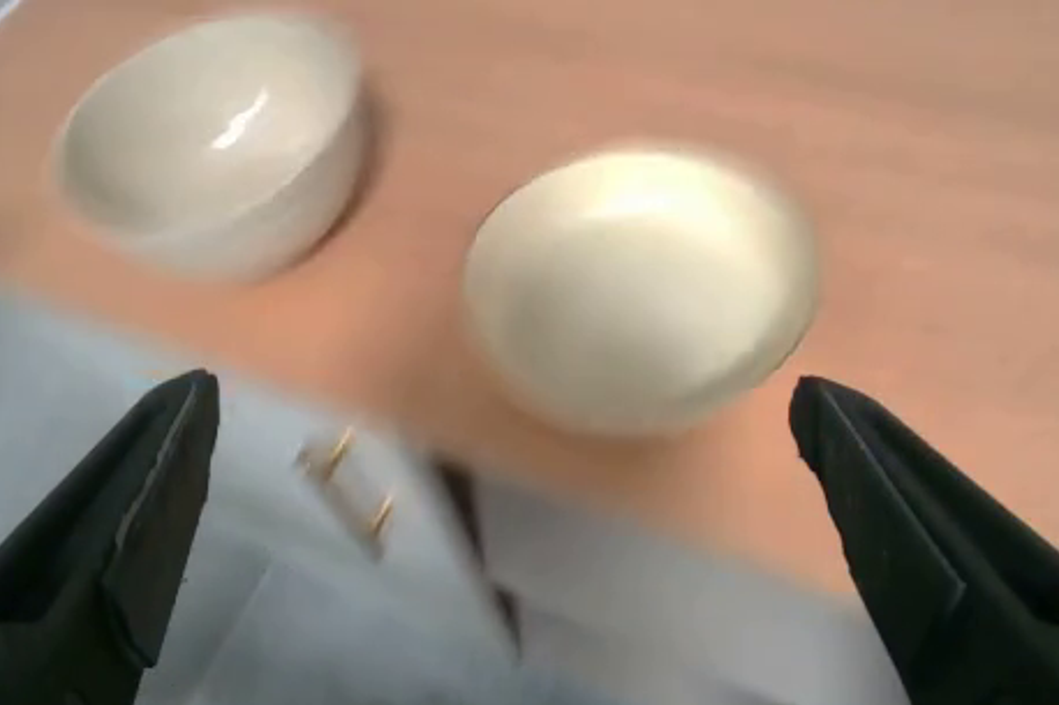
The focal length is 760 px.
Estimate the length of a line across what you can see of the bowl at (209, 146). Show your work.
True size ≈ 13.6 cm
Edge pixels: (56, 146), (364, 146)
Apparent size = 364 - 56 = 308 px
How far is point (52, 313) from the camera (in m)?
0.38
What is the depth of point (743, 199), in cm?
31.4
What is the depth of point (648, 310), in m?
0.32
